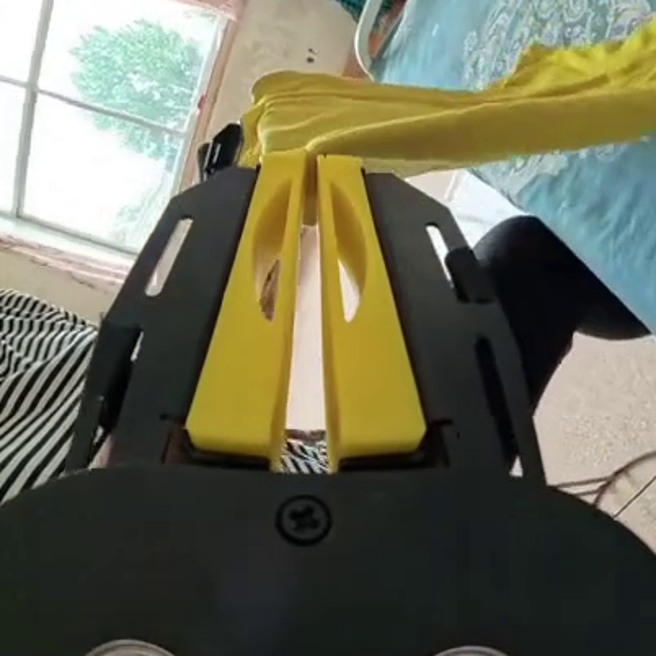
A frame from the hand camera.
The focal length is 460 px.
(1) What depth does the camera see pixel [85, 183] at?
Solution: around 3.46 m
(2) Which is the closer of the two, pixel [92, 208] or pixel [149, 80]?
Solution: pixel [149, 80]
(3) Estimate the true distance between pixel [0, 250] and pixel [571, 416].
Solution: around 4.22 m
